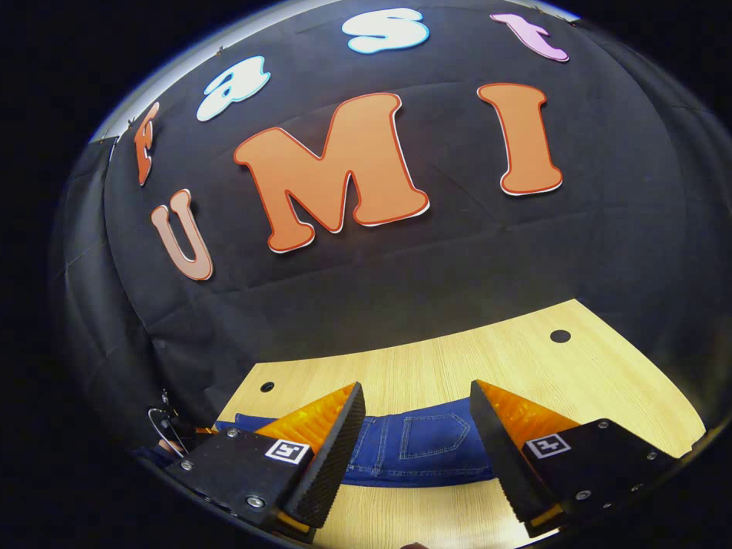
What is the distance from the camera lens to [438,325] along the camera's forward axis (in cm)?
61.9

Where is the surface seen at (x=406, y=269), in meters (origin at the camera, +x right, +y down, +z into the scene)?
(0.090, -0.014, 0.546)

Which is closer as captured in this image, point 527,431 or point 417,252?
point 527,431

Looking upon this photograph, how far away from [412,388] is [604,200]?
72.6cm

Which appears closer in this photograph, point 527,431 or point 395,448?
point 527,431

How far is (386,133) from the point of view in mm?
409

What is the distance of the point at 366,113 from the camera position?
39.0cm

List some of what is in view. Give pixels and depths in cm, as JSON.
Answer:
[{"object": "black cloth wall", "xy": [407, 290], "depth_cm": 57.3}, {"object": "table", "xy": [452, 358], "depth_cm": 55.5}, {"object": "jeans", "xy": [414, 447], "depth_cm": 32.3}]

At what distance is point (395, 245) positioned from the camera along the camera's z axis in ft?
1.711

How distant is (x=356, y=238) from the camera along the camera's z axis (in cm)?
52.3

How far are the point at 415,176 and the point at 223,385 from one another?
0.996 metres

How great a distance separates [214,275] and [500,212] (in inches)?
29.45

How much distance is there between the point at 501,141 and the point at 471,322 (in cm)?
51.0

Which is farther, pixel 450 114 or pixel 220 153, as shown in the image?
pixel 220 153

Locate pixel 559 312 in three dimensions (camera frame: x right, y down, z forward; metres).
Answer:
(0.555, 0.124, 0.551)

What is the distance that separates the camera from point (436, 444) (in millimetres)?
313

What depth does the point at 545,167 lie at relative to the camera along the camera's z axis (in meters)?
0.382

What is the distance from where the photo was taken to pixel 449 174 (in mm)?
434
